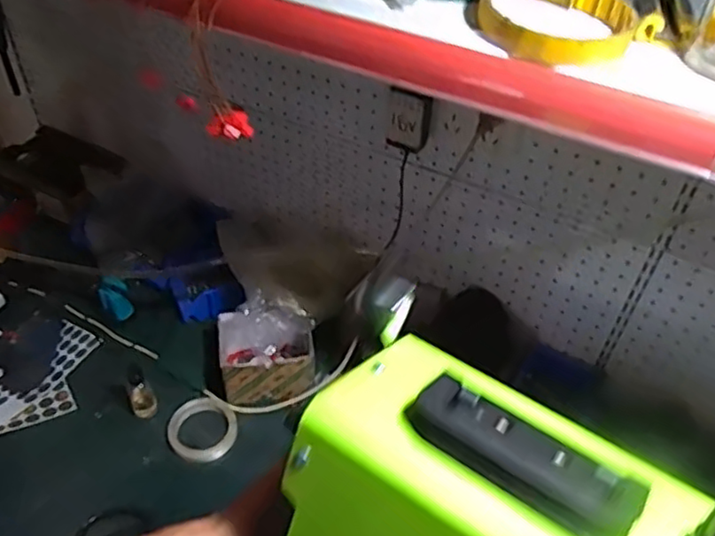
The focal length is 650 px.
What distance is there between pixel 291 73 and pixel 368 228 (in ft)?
0.899

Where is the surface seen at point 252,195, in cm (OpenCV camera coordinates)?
(-18.3, -12.7, 112.1)

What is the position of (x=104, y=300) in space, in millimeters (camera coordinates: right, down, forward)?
(-421, 54, 1054)

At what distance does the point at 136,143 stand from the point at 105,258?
0.581 m

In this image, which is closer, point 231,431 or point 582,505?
point 582,505

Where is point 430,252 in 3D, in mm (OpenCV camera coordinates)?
(111, -23, 1007)

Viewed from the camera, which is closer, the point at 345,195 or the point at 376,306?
the point at 376,306

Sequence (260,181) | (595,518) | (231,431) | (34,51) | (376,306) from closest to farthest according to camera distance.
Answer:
(595,518), (376,306), (231,431), (260,181), (34,51)

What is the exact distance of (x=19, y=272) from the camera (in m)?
1.127

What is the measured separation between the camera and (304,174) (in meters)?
1.051

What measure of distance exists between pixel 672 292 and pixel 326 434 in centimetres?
64.3

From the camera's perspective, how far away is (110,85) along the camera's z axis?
56.72 inches

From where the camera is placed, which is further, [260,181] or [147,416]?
[260,181]

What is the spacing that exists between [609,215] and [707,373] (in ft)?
0.857

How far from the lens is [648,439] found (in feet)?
3.155

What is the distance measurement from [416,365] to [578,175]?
486mm

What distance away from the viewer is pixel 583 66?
0.457 meters

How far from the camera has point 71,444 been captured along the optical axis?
2.991 feet

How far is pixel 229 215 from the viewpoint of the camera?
112.5 centimetres

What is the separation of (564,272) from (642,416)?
0.248 m

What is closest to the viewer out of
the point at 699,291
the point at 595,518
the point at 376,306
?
the point at 595,518

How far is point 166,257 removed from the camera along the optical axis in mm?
1105

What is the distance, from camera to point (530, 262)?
36.63 inches
